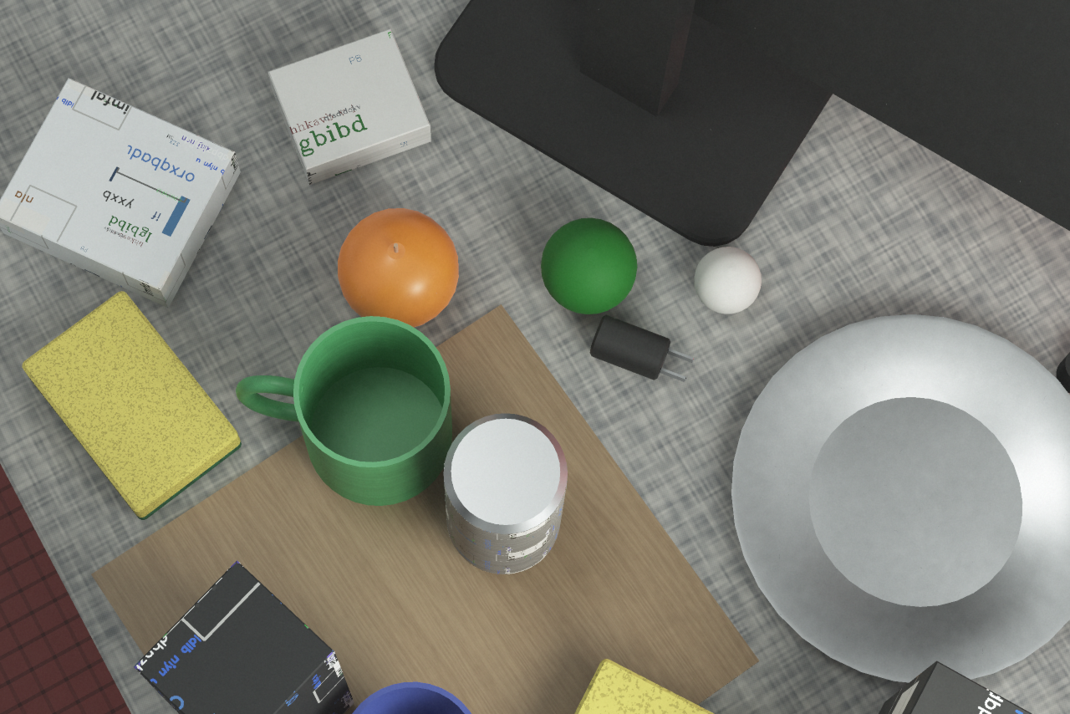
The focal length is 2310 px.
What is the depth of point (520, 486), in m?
1.22
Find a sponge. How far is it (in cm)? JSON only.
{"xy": [132, 405], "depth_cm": 133.3}
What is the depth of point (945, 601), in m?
1.33
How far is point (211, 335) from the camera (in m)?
1.37
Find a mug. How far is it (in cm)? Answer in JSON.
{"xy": [366, 409], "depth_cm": 135.6}
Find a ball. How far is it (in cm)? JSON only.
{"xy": [588, 266], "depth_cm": 133.1}
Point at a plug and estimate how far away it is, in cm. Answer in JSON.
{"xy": [634, 349], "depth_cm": 134.8}
